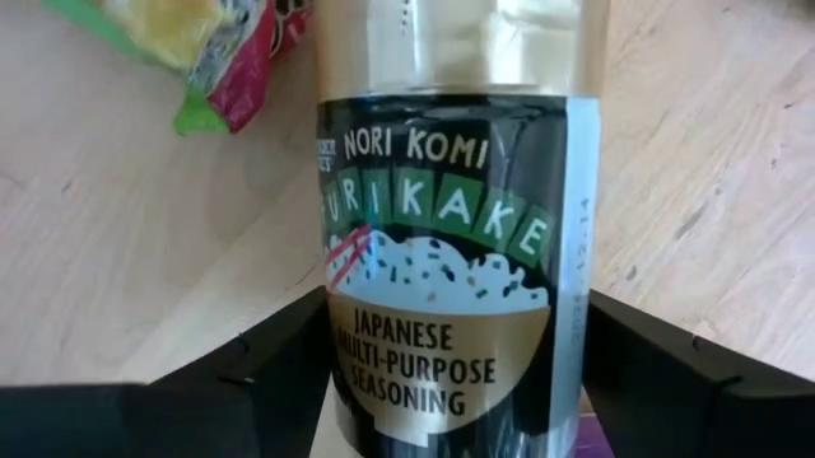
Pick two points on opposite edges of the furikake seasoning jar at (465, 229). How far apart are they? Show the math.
Real span ≈ 5.1 cm
Endpoints: (324, 229), (592, 229)
Span in pixels = 592 − 324 = 268 px
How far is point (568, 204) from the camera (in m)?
0.070
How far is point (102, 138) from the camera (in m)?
0.103
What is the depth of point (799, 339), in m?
0.162
